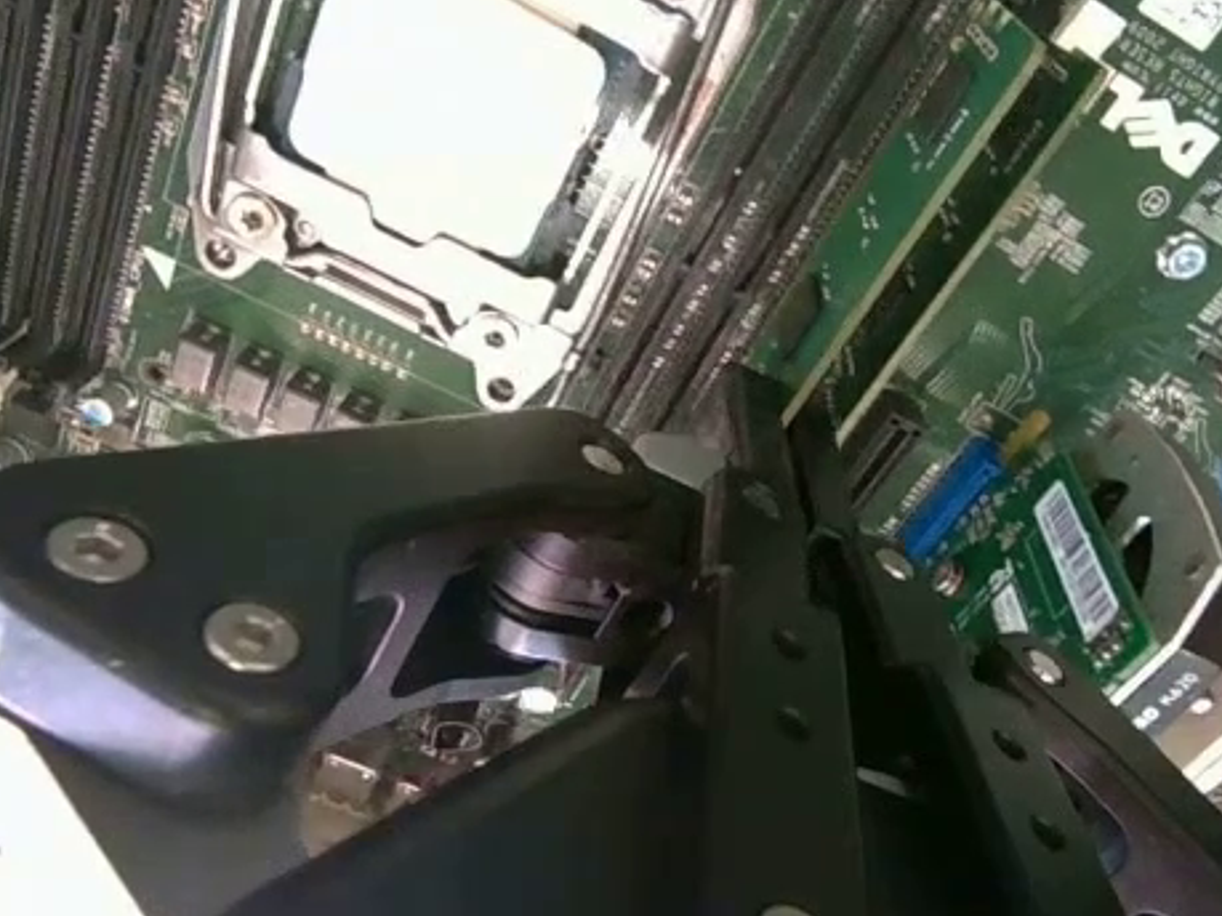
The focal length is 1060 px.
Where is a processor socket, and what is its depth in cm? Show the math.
Pixel: (475, 57)
Opposite edges: (212, 64), (687, 148)
Size in pixels = √((687 - 212)² + (148 - 64)²) = 482 px
Physical size ≈ 7.8 cm
Depth = focal length · physical size / size in pixels = 1060 · 7.8 / 482 = 17.2 cm
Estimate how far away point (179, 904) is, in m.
0.064
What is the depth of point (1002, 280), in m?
0.185
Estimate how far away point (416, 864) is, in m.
0.066
